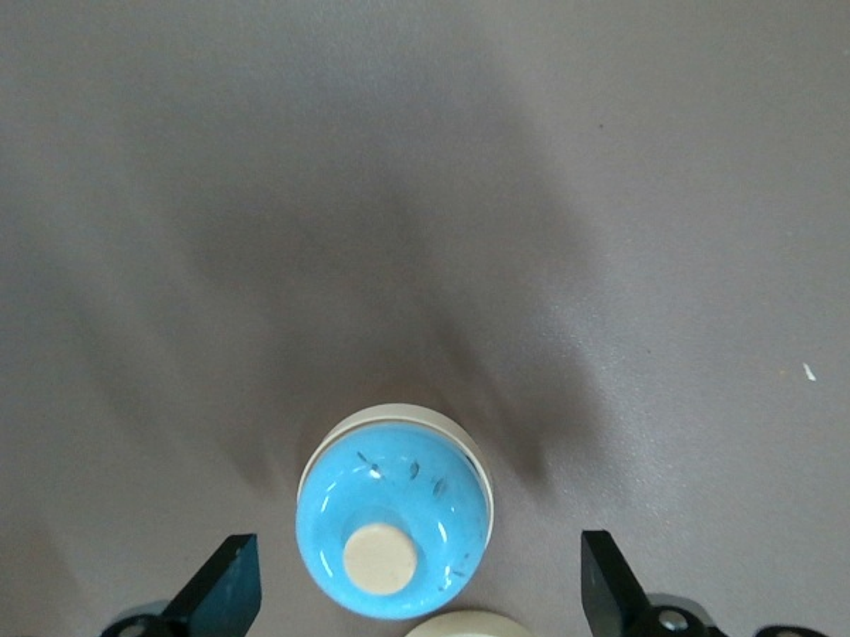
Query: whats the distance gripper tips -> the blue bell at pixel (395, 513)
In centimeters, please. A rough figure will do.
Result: approximately 2 cm
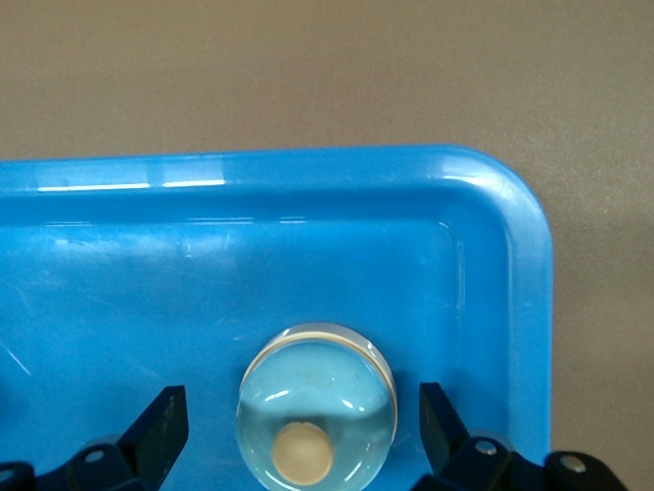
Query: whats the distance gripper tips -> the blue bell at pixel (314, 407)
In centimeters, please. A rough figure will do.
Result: approximately 3 cm
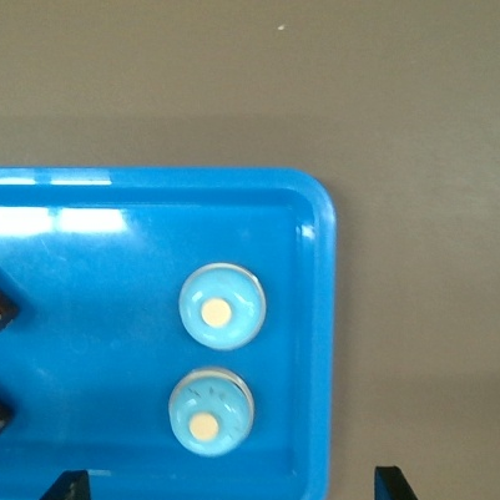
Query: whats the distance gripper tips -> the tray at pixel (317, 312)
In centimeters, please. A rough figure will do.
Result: approximately 19 cm
